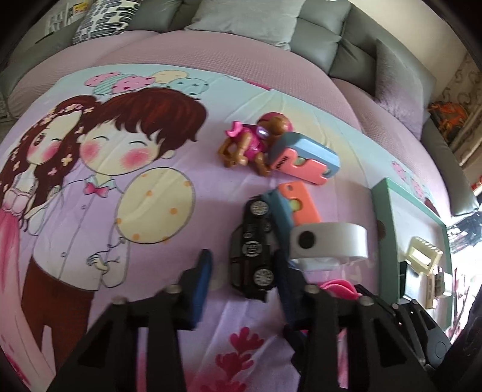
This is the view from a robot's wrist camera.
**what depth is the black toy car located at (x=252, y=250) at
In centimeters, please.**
Looks like 10.9cm.

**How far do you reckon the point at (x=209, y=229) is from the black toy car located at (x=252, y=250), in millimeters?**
I get 41mm.

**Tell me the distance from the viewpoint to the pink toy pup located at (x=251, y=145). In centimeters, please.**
The pink toy pup located at (x=251, y=145) sits about 14.6cm away.

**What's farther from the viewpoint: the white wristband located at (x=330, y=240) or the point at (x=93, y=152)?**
Looks like the point at (x=93, y=152).

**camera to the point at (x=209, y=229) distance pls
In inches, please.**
5.3in or so.

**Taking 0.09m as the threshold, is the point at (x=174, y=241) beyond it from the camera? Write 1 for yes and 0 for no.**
1

